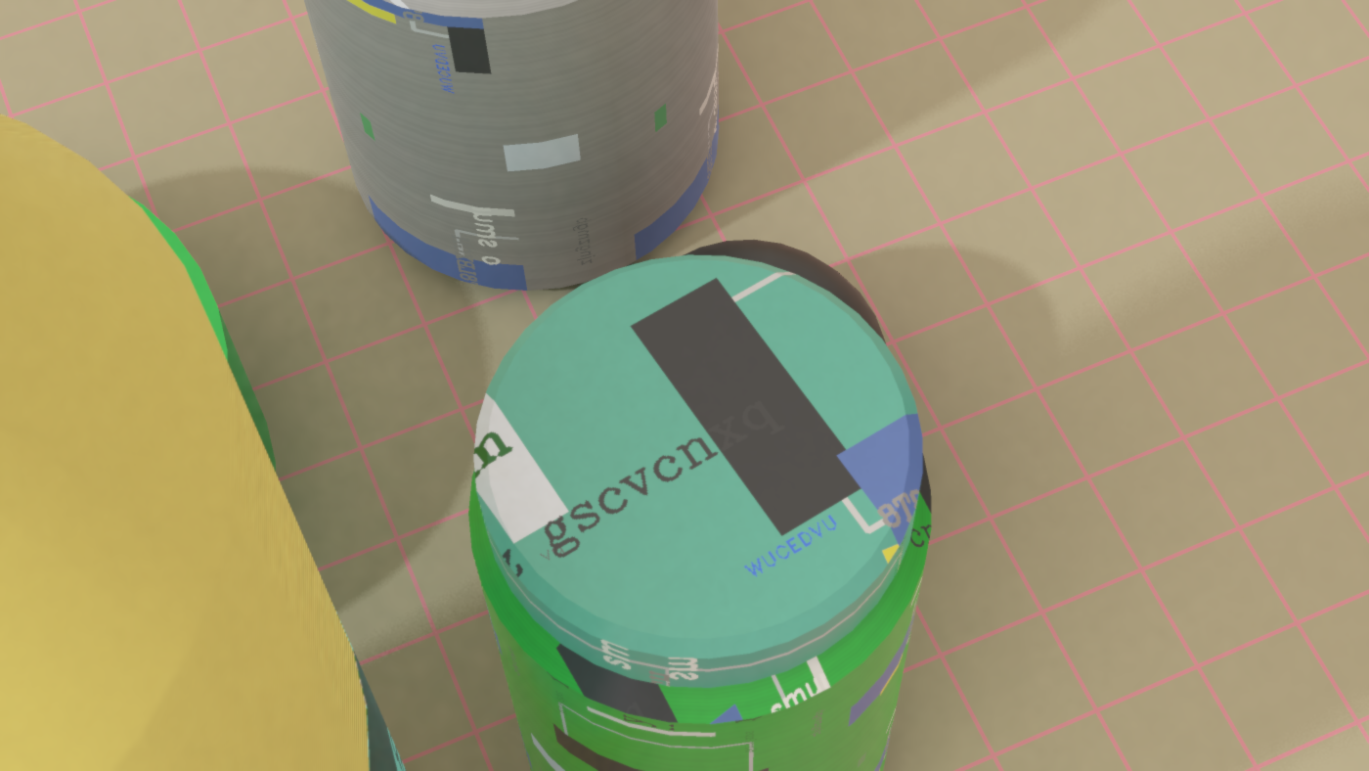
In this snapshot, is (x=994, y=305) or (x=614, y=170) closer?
(x=614, y=170)

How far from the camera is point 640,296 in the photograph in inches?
11.86

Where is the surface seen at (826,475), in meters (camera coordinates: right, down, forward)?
(0.019, 0.012, 0.288)

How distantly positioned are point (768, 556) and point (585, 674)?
32mm

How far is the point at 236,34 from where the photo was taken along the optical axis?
493mm

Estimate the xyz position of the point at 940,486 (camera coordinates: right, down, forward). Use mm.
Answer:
(52, 21, 436)

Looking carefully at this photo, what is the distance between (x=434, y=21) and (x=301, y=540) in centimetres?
16.9

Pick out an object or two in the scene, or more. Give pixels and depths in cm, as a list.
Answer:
- jar [701, 523]: 28.5 cm

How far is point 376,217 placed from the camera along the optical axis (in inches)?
18.04

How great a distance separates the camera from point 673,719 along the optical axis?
29.2cm

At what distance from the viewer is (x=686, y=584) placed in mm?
281

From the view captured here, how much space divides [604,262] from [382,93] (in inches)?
2.71

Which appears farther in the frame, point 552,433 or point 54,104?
point 54,104

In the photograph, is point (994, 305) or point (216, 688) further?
point (994, 305)

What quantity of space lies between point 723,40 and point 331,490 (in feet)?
0.46

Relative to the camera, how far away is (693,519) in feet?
0.94

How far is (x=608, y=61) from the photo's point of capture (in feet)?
1.28

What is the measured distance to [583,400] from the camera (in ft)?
0.96
